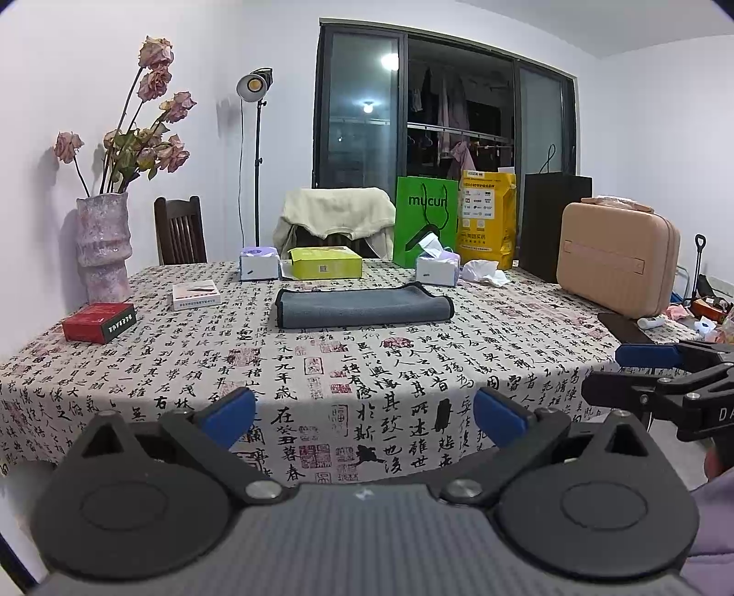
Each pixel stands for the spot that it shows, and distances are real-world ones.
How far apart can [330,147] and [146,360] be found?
228.8cm

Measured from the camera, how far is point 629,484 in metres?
0.046

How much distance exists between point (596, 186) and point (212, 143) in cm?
328.5

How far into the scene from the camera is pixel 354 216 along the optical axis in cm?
179.2

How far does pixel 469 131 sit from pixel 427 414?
3.527 metres

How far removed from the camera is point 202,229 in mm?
1565

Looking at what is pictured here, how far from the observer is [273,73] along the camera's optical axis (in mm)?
1880

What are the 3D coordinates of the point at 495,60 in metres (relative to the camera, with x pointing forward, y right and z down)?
(2.298, 1.160, -2.182)

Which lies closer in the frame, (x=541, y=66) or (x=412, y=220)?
(x=412, y=220)

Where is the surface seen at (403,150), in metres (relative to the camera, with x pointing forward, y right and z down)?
(2.365, 0.291, -1.165)

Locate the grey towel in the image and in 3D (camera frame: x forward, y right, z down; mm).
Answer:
(365, 307), at (553, 1, 3)

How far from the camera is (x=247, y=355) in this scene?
1.429ft

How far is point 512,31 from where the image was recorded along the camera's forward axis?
2070mm

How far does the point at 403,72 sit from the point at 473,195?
1.852m

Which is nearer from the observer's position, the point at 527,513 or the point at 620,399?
the point at 527,513

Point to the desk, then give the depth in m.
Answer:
(459, 367), 0.421 m

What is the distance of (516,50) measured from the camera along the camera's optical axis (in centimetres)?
214.4

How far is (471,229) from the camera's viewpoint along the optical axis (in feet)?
3.340
